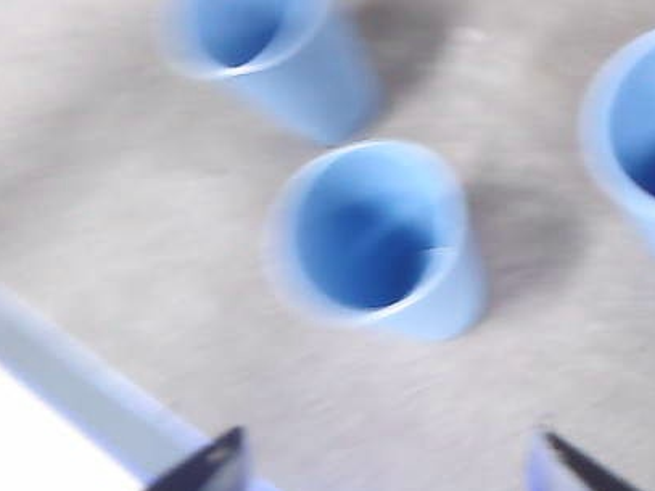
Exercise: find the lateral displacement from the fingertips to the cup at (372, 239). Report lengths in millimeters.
left 9
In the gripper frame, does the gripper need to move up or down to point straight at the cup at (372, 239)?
down
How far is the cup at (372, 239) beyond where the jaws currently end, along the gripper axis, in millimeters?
258
